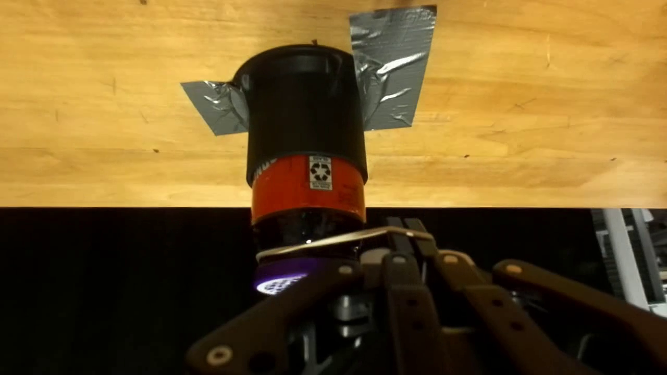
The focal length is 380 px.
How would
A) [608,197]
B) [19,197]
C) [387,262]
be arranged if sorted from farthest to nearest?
[608,197], [19,197], [387,262]

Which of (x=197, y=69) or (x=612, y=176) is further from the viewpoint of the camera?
(x=612, y=176)

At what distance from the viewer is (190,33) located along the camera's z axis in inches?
8.72

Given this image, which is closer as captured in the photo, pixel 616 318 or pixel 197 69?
pixel 616 318

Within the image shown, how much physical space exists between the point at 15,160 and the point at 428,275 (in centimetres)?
39.6

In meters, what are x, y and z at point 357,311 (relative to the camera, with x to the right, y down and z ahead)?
(0.007, 0.039, 0.122)

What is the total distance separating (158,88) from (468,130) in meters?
0.256

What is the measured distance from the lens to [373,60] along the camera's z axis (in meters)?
0.250

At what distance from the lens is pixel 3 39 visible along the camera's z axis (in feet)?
0.715

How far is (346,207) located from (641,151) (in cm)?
37.5

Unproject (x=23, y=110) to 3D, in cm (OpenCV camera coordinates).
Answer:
(-22.9, -5.8, 28.1)

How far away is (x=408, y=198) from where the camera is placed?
502 millimetres

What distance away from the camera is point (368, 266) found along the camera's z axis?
126 millimetres

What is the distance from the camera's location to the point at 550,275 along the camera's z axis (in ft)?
0.385

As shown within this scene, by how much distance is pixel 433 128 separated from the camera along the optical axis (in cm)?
33.8

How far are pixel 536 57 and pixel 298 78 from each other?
16.0cm

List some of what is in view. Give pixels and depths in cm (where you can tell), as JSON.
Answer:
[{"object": "orange-red label", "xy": [283, 193], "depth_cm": 21.2}, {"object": "purple cap", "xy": [289, 266], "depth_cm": 20.0}, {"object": "rubber band", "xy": [338, 239]}]

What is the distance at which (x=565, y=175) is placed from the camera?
0.456 metres
